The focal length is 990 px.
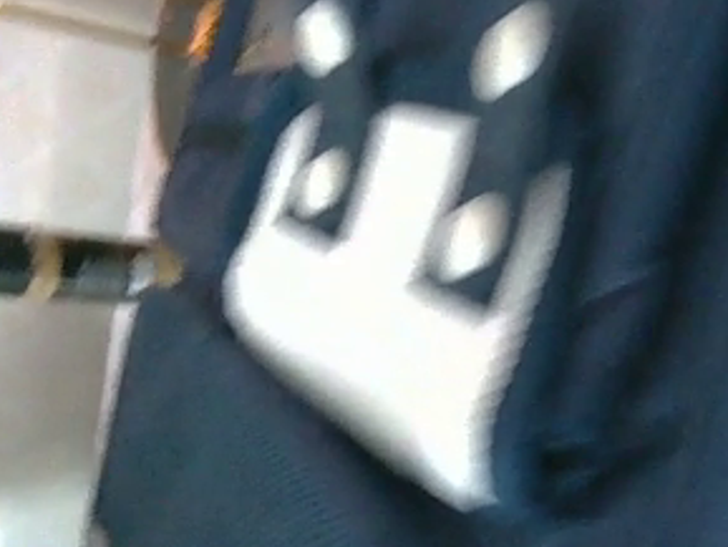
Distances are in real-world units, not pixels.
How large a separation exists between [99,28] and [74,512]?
335 mm

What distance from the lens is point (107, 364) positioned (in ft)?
2.383

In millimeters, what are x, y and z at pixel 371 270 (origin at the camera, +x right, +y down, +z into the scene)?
(2, 0, 203)

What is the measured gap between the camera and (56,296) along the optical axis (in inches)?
21.18

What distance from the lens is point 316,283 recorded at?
0.728 ft

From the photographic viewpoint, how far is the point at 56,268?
1.739ft

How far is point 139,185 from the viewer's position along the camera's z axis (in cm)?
65.1

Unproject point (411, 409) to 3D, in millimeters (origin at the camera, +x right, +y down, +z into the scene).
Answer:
(9, 25, 180)

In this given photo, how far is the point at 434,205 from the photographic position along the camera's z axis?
0.190 m

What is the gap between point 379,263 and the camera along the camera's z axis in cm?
20.2

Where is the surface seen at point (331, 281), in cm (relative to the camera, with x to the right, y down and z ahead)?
(-0.6, 0.2, 21.7)

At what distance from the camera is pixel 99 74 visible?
0.697m

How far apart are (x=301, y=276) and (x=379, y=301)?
0.116 ft

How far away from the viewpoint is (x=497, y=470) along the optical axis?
0.158 m
